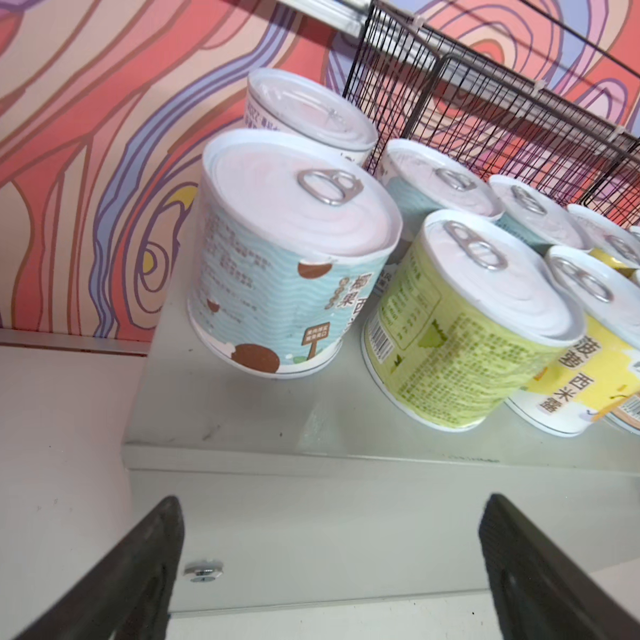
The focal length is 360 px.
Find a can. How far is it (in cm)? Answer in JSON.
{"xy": [473, 318], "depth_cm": 13.1}
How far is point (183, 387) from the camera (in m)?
0.129
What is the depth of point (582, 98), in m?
0.437
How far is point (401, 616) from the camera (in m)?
0.422
